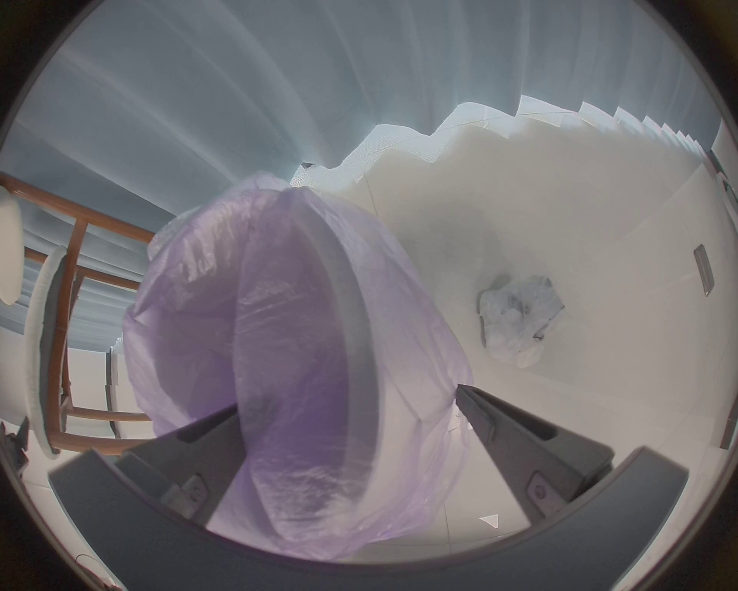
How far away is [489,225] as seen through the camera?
0.875ft

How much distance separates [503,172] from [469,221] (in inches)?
4.94

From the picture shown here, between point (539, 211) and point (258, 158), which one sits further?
point (258, 158)

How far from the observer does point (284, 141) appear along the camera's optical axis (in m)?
0.343

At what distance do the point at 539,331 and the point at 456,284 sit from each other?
0.127 meters

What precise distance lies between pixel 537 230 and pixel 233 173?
0.548 meters

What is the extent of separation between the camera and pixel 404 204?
32.4cm

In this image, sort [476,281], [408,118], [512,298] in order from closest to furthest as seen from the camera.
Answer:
[512,298] → [476,281] → [408,118]

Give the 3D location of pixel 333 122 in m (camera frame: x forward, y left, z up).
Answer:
(0.292, 0.065, 0.318)

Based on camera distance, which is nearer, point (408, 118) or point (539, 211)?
point (539, 211)

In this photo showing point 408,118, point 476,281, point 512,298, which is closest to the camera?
point 512,298

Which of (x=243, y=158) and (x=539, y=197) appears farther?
(x=243, y=158)

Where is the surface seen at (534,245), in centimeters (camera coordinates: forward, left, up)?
(23.7, -24.6, 7.4)

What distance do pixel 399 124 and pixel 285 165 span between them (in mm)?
268

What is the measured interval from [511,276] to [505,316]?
0.072 metres

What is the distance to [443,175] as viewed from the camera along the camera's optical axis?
0.308 m

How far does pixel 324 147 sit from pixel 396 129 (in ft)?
0.570

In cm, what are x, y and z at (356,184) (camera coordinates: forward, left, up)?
(37.0, 2.4, 22.5)

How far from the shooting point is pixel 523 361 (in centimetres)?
20.8

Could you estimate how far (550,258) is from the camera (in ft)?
0.737

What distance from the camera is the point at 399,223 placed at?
12.61 inches

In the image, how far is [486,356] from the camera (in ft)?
0.776

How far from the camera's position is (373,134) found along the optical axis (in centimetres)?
38.4
